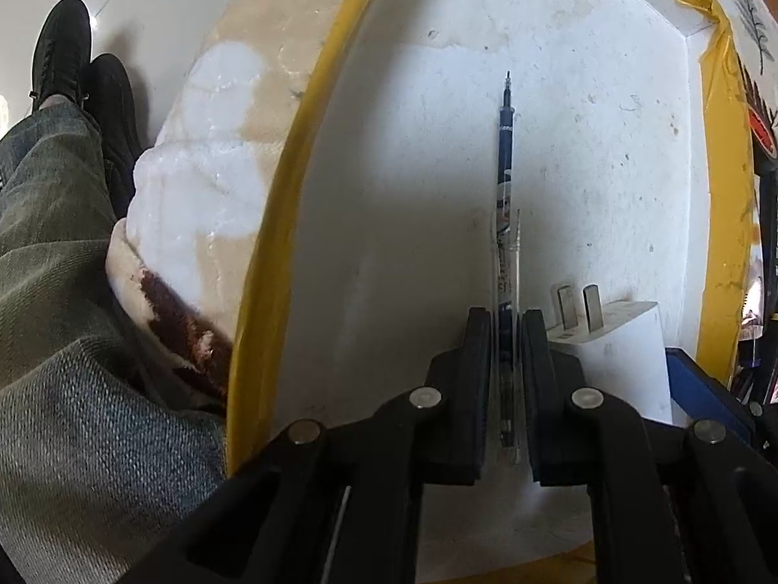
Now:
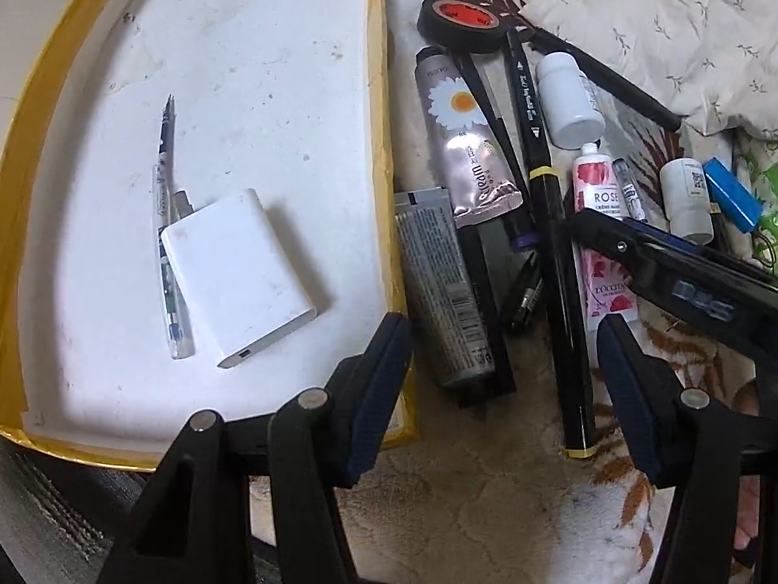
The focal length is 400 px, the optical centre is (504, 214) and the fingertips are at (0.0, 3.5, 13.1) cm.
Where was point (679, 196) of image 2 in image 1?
out of view
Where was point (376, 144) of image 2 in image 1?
[727, 275]
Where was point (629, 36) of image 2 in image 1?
out of view
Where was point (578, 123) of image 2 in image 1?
out of view
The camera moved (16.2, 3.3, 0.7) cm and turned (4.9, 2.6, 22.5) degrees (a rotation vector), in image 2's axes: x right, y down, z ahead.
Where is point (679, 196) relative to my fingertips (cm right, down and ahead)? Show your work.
In image 1: out of view, so can't triangulate
Depth: about 24.9 cm
Right of the camera: about 11.7 cm
Down from the camera: about -1.2 cm
From the fingertips = (right, down, depth) - fingertips = (11.7, -1.2, 24.9) - (0.0, 3.5, 13.1) = (11.7, -4.7, 11.8) cm
Between the fingers? no
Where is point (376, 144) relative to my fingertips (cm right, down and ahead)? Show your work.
In image 1: (727, 275)
Lens distortion: too large to triangulate
Depth: about 16.9 cm
Right of the camera: about -5.7 cm
Down from the camera: about -3.1 cm
From the fingertips = (right, down, depth) - fingertips = (-5.7, -3.1, 16.9) - (0.0, 3.5, 13.1) = (-5.7, -6.6, 3.8) cm
Between the fingers? no
